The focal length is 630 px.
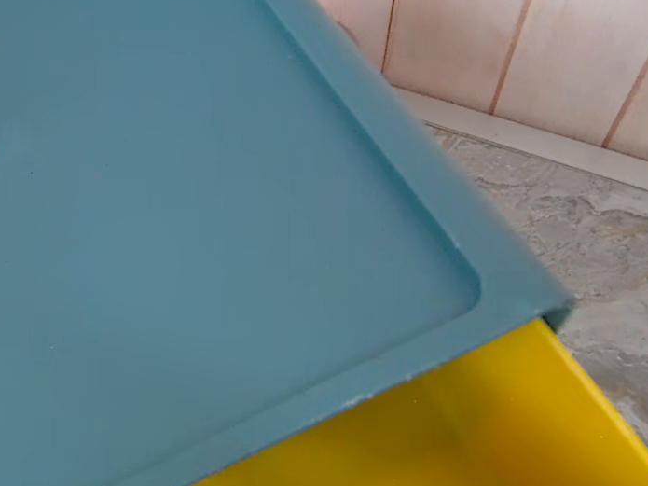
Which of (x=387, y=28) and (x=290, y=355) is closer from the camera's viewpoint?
(x=290, y=355)

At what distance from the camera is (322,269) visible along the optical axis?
0.447 feet

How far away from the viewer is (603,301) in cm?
38.4

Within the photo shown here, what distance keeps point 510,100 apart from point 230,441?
1.347 ft

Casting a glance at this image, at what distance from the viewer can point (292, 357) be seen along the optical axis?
0.124 m

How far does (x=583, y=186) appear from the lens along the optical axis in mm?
426

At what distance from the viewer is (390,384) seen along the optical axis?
0.386 feet

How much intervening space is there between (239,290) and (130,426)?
0.117ft

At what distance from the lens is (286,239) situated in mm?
140

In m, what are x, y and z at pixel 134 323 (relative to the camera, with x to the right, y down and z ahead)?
(-0.041, 0.016, 0.130)

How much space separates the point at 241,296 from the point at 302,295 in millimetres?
13

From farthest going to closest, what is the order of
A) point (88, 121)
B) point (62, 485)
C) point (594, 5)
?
point (594, 5) > point (88, 121) > point (62, 485)

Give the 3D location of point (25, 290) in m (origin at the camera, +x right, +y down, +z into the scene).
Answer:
(-0.069, 0.010, 0.135)

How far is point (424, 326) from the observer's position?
0.128m

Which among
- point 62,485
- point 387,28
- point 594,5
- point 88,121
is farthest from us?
point 387,28

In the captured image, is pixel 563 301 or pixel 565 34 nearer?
pixel 563 301

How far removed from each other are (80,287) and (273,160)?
5.3 centimetres

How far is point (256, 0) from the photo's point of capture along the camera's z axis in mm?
182

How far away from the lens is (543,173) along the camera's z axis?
0.432 meters

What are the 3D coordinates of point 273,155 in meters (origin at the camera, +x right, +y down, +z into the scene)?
(-0.013, -0.019, 0.153)

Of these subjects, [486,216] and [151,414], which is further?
[486,216]

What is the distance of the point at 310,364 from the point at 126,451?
40 mm

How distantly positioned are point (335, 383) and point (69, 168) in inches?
3.44
